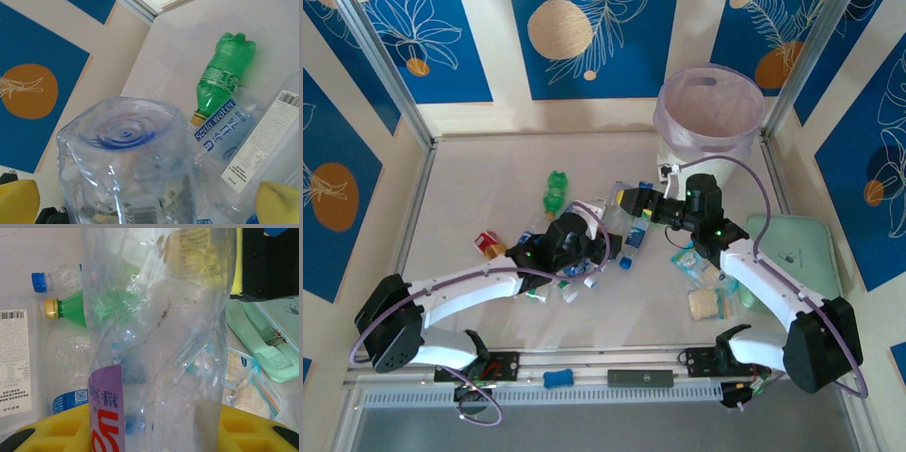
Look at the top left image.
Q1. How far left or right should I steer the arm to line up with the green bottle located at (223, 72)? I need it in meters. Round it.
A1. Right: 0.12 meters.

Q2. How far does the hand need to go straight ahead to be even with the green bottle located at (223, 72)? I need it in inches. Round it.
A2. 11 inches.

